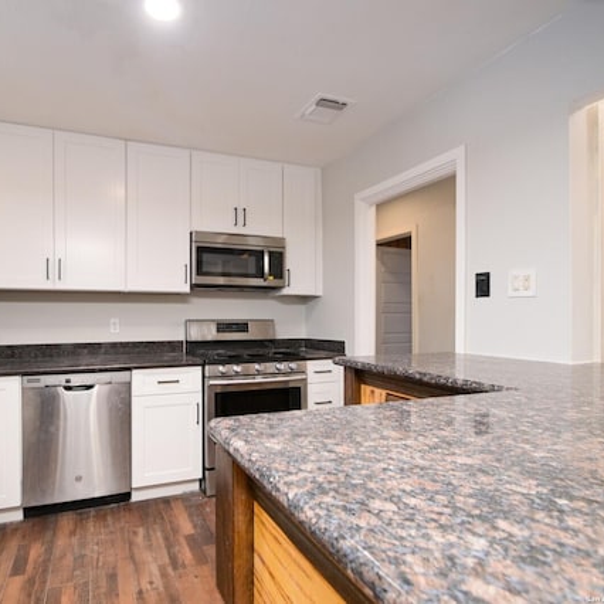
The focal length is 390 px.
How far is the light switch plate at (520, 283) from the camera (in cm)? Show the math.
Endpoints: (508, 283), (536, 283)
Physical size ≈ 12.6 cm
Size in the image = 536 - 508 = 28 px
Depth = focal length * physical size / size in the image = 390 * 12.6 / 28 = 175.5 cm
